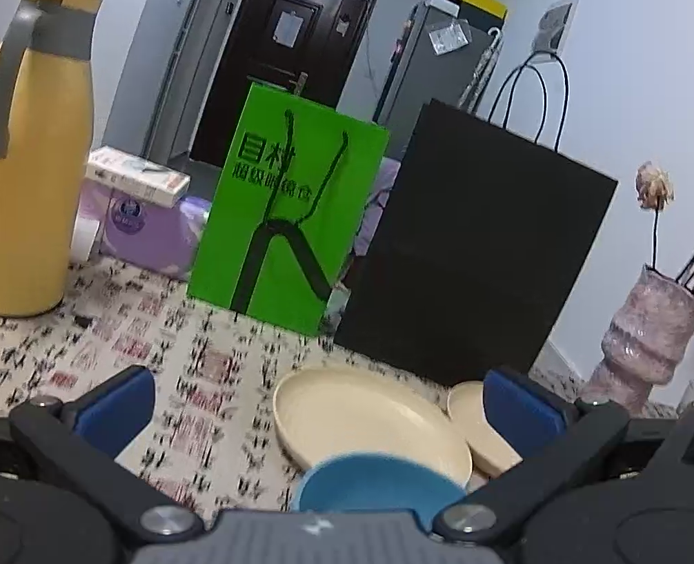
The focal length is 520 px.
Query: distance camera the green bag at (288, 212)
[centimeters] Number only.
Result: 62.5
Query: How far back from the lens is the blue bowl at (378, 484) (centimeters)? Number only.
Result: 36.9
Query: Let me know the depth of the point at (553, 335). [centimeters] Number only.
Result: 165.6
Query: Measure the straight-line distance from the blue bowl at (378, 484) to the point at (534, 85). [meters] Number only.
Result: 2.488
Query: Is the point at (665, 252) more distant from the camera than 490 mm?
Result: Yes.
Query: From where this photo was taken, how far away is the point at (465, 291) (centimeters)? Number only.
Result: 64.9
